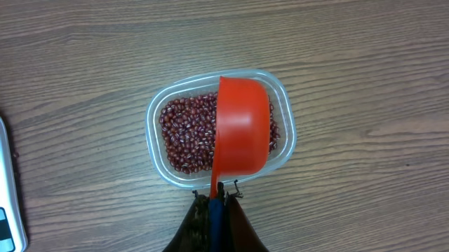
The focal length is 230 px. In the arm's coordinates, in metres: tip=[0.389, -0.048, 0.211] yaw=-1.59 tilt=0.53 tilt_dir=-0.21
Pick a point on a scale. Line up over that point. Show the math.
Scale: pixel (12, 237)
Going straight down, the gripper lands at: (206, 166)
Gap right in the image ≈ -0.225 m
Gap up in the image ≈ -0.083 m
Image right, in the arm's axes = (cos(yaw), sin(yaw)) = (cos(-1.59), sin(-1.59)) = (-0.019, -1.000)
Image up, in the arm's axes = (-sin(yaw), cos(yaw)) = (1.000, -0.019)
Move = gap right × image right + gap up × image up = -0.225 × (-0.019, -1.000) + (-0.083) × (1.000, -0.019) = (-0.079, 0.227) m
Target = tip + move = (0.389, -0.048) + (-0.079, 0.227) = (0.310, 0.179) m
Distance to move = √((-0.079)² + 0.227²) = 0.240 m
Lined up already (within 0.02 m)? 0.240 ≥ 0.02, so no
